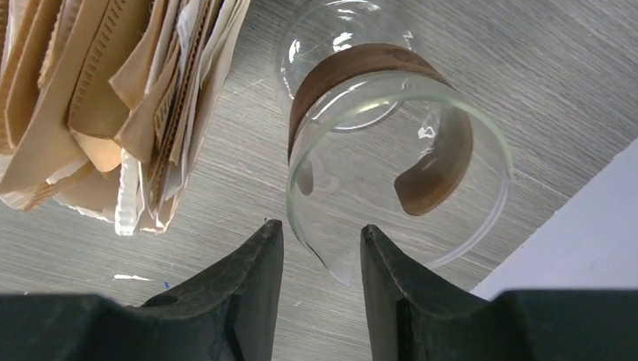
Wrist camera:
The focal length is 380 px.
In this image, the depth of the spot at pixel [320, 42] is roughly 22.1 cm.
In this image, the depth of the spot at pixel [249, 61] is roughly 22.4 cm.
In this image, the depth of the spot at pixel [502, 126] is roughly 25.9 cm.
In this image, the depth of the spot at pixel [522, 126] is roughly 26.1 cm.
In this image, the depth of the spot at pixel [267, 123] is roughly 24.7 cm.
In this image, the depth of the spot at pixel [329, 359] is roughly 40.5 cm.
